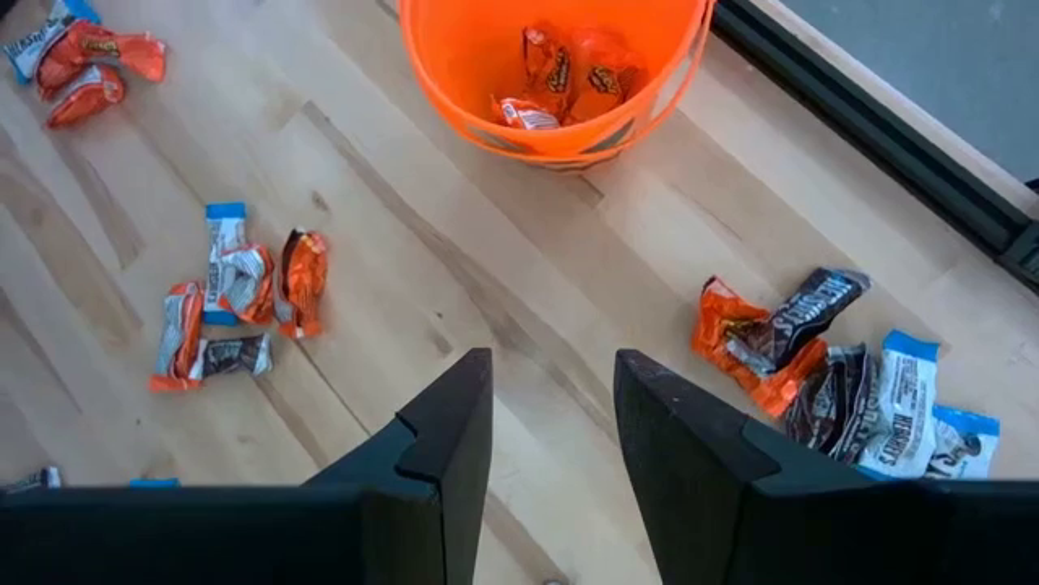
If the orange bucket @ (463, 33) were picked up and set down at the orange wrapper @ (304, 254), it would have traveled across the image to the left.
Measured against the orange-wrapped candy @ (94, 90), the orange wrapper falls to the right in the image.
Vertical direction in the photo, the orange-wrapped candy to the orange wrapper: down.
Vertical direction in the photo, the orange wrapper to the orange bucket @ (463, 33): up.
